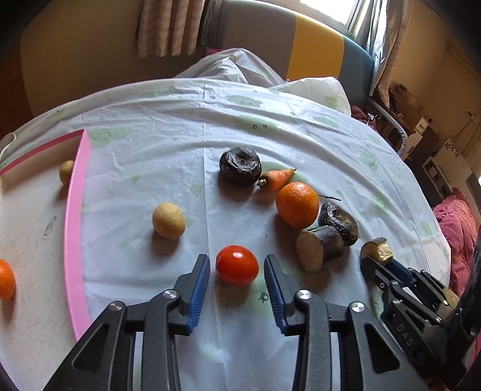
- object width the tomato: 0.029 m.
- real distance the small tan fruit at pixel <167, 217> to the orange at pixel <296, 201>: 0.102 m.
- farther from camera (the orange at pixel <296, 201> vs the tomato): The orange.
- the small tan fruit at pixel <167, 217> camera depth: 0.128 m.
